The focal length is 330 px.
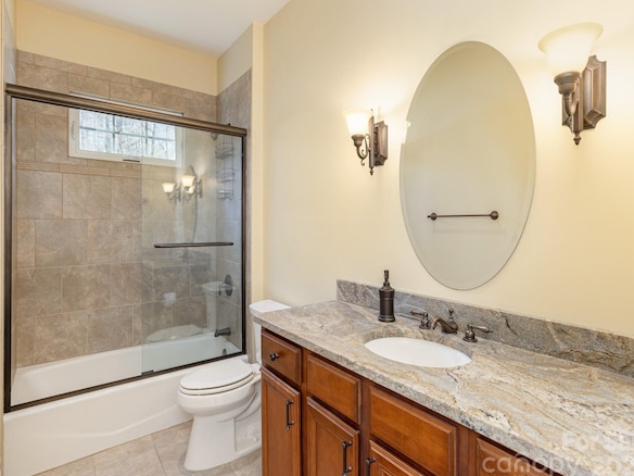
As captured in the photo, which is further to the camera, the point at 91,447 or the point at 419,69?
the point at 91,447

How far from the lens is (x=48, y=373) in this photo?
2.52 meters

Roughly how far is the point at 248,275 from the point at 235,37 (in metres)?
2.02

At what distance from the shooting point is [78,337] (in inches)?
107

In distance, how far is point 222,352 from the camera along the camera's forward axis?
2812mm

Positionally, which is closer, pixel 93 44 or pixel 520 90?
pixel 520 90

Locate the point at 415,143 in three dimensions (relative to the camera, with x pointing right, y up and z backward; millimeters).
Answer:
(450, 428, -1503)

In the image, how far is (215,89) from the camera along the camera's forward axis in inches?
130

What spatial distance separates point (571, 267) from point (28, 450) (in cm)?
282

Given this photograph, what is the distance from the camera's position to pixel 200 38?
289 centimetres

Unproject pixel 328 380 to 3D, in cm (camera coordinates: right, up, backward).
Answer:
(4, -50, -117)

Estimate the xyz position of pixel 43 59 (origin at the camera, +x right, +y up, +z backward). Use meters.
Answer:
(-2.03, 1.33, -2.54)

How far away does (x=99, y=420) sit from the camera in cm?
217

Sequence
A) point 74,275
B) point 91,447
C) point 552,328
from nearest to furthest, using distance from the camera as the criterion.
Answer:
point 552,328
point 91,447
point 74,275

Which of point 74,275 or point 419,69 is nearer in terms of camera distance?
point 419,69

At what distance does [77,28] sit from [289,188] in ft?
6.98

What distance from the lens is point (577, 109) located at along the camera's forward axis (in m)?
0.98

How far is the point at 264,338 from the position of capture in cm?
156

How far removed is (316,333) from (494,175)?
2.99ft

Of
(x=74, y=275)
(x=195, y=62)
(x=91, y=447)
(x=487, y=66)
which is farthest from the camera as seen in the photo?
(x=195, y=62)

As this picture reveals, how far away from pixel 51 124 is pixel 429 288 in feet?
9.61

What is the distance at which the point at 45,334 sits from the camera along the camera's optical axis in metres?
2.60

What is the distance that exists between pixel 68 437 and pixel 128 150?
2057 mm
